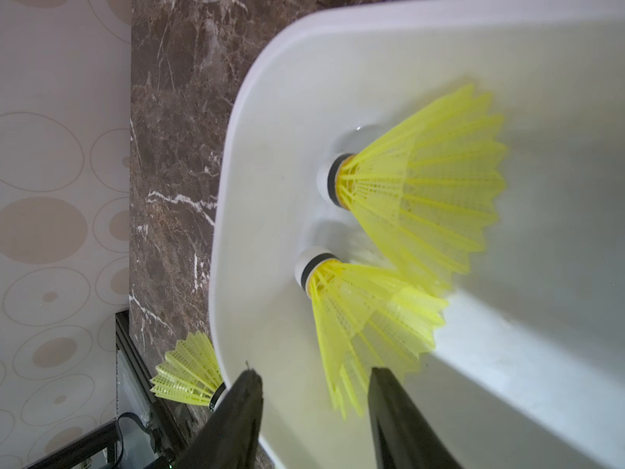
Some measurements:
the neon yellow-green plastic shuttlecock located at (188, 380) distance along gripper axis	96 mm
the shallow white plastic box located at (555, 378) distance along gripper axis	6 mm
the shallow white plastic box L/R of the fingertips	Right
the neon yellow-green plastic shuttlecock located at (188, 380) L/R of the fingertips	Left
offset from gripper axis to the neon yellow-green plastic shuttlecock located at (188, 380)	Left 119 mm; down 133 mm
